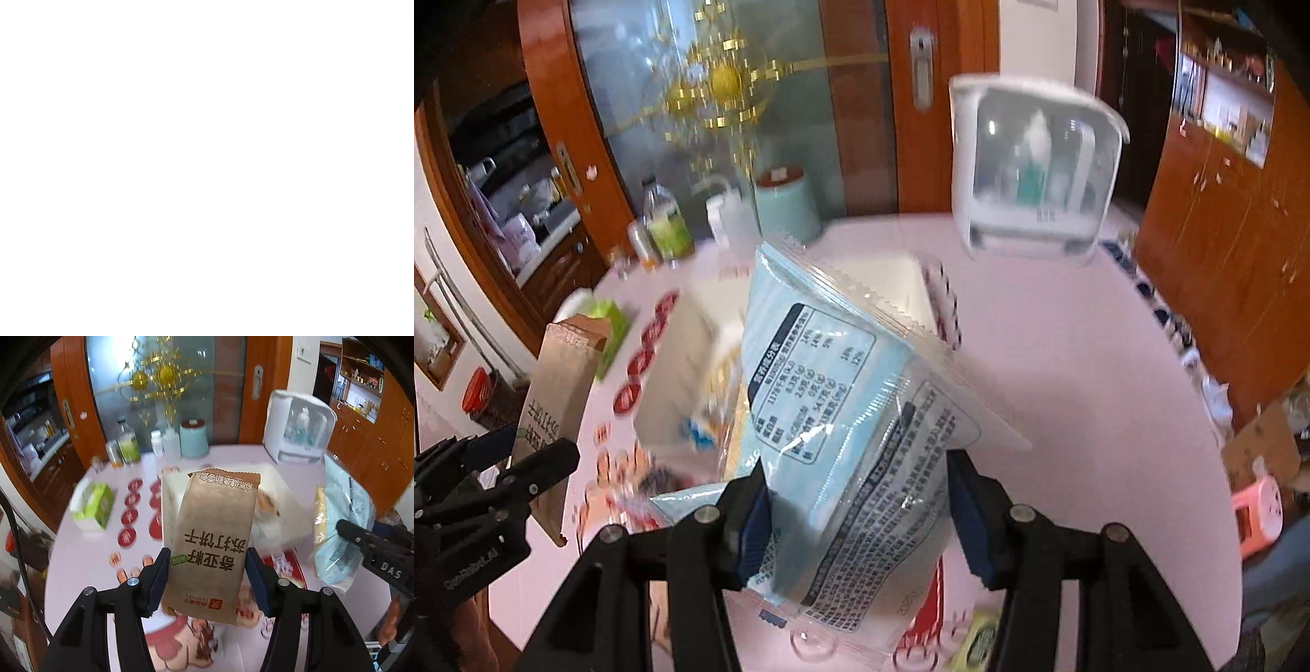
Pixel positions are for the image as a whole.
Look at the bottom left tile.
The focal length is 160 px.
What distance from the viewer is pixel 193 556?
4.21 inches

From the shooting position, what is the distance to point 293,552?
35.4cm

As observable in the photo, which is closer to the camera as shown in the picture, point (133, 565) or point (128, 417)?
point (133, 565)

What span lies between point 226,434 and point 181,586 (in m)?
0.71

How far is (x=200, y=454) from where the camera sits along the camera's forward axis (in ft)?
1.91

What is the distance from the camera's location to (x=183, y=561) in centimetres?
10.6

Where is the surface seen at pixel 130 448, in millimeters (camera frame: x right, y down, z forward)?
(-282, -235, 518)

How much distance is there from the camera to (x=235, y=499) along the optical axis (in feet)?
0.38

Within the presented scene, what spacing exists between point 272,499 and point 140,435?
586mm

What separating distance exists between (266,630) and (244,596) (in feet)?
0.32

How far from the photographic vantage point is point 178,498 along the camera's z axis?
46.0 centimetres

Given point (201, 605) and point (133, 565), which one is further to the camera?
point (133, 565)

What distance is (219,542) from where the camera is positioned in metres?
0.11

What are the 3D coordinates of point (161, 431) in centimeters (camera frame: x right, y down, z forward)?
(-18.8, -34.1, 59.9)

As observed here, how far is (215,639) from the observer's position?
237 mm

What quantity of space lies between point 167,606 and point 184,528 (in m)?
0.06

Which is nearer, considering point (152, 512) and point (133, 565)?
point (133, 565)
